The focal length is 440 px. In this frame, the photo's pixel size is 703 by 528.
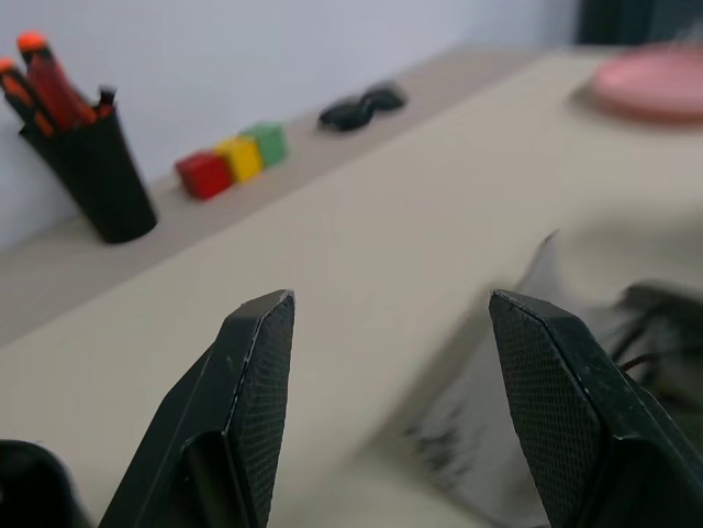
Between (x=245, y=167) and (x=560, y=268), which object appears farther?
(x=245, y=167)

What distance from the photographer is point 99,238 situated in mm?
455

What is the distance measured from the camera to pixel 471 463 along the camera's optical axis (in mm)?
193

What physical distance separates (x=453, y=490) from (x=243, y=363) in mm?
157

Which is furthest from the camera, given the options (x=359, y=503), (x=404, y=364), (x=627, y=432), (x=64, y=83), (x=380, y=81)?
(x=380, y=81)

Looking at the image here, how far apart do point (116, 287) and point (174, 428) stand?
1.176 feet

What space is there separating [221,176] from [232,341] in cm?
44.3

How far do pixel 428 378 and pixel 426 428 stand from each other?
60mm

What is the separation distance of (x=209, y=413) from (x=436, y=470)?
15.5cm

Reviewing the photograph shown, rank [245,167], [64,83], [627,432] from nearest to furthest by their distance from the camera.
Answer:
[627,432] < [64,83] < [245,167]

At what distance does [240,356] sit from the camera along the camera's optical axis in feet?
0.225

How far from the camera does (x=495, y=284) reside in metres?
0.280

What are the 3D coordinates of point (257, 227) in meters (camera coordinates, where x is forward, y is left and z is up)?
(0.409, 0.089, 0.037)

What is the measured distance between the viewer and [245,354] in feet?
0.226

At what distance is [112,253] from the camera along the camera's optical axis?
42.4 cm

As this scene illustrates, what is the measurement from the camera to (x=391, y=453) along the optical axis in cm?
20.4

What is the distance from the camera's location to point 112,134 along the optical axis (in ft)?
1.289

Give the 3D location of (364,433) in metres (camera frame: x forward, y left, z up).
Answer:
(0.214, -0.006, -0.083)

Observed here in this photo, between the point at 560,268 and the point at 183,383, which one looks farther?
the point at 560,268

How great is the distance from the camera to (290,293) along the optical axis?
99 mm

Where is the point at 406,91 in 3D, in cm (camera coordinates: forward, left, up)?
(64.8, -8.2, 26.2)

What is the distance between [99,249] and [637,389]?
480mm

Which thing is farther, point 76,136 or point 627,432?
point 76,136
